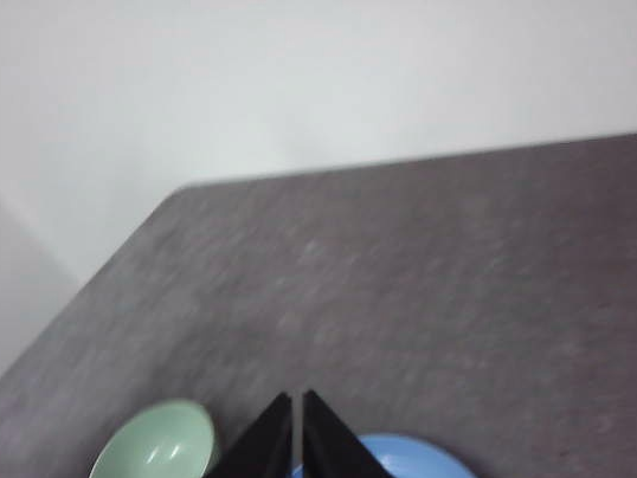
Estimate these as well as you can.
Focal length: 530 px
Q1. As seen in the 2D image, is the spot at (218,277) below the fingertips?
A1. no

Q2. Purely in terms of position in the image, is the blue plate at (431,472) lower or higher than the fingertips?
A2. lower

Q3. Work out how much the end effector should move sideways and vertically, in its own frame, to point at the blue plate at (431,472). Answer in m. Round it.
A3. right: 0.11 / down: 0.23

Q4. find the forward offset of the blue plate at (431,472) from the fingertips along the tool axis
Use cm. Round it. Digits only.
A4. 24

